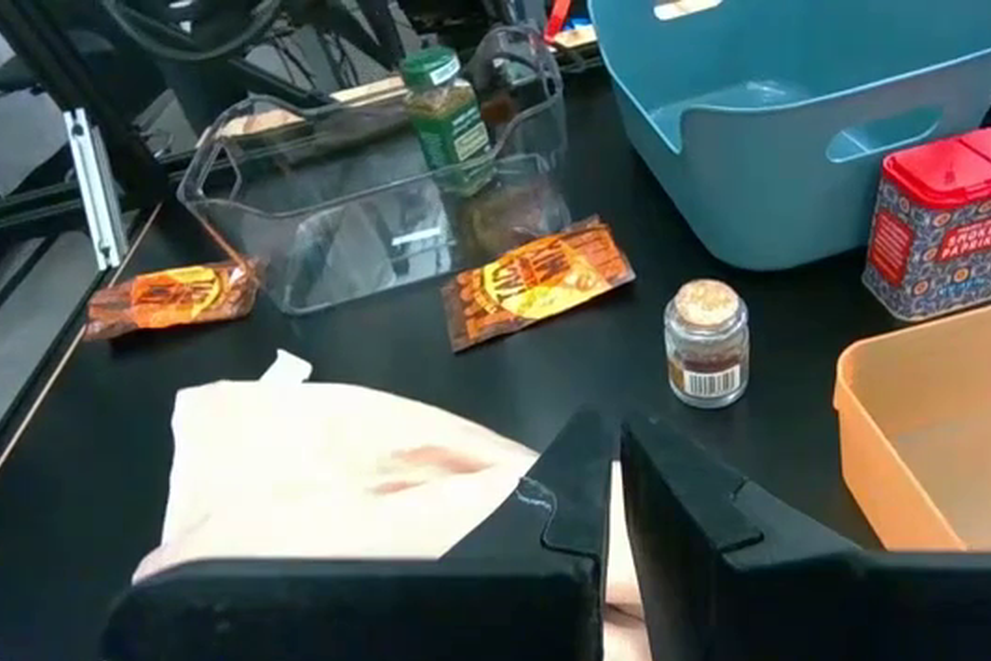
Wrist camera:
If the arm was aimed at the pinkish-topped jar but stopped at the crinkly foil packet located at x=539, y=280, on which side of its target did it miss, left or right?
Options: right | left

left

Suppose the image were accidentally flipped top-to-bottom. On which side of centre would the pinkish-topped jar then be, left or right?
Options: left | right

right

